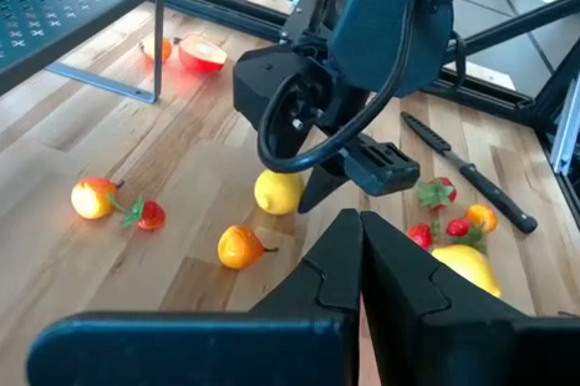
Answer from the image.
Q1. Would the test x > width / 2 evaluate to true for the fruit at pixel (91, 192)?
A: no B: yes
A1. A

Q2. Is the fruit at pixel (91, 192) the wrong answer to 'which is more to the right in this image, the fruit at pixel (91, 192) or the lemon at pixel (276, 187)?'
A: no B: yes
A2. B

